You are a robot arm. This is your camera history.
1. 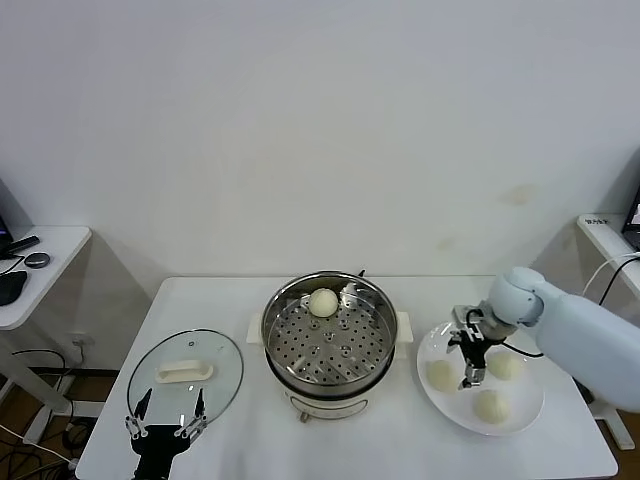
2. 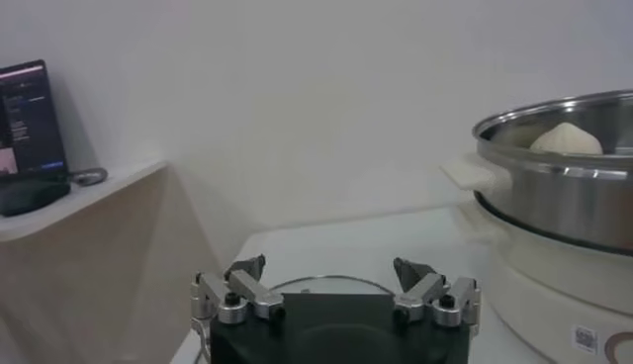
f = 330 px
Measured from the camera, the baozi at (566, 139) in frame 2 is 39 centimeters away.
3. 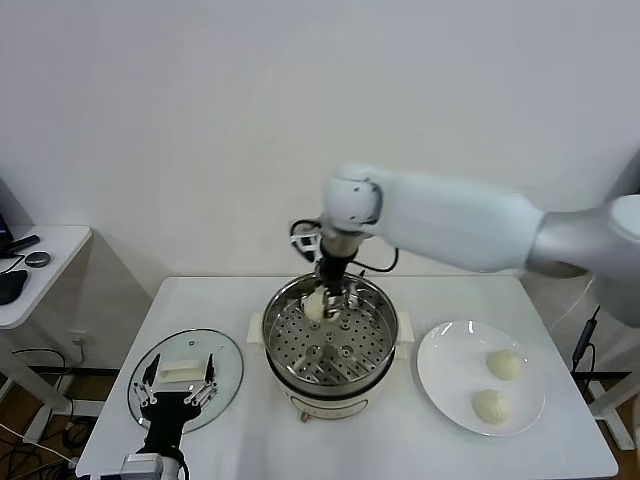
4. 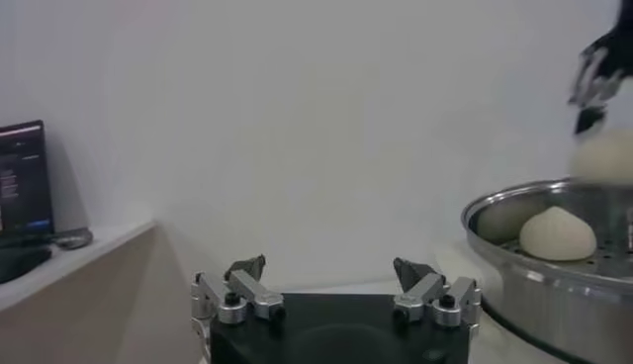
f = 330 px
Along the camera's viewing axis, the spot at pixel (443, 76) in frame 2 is 64 centimeters out.
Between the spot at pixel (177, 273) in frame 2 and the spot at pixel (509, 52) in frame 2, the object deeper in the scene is the spot at pixel (177, 273) in frame 2.
